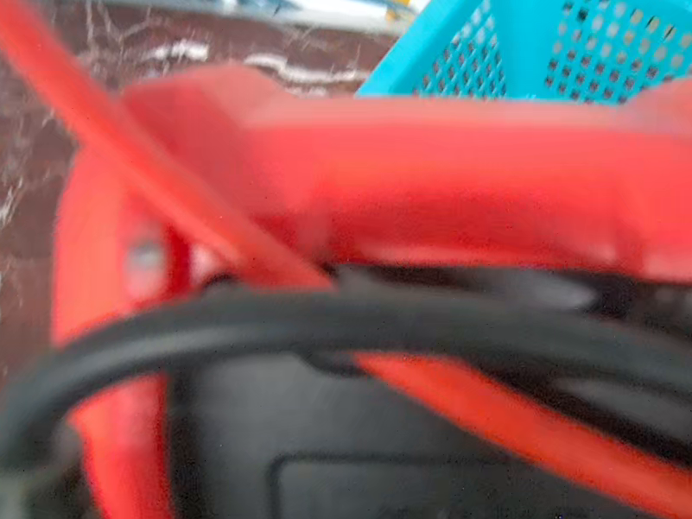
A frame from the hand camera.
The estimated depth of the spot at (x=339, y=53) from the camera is 480 mm.
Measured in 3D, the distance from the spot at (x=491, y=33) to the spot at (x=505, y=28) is 15 mm.
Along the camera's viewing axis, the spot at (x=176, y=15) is 530 mm out.
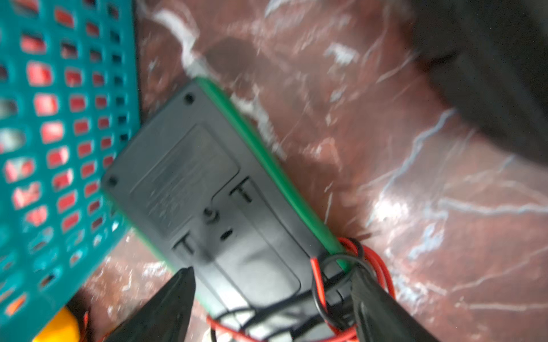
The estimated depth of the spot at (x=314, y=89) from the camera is 105 mm.
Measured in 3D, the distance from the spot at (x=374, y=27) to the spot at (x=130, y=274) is 279 mm.
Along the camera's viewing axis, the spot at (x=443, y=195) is 102 mm out.
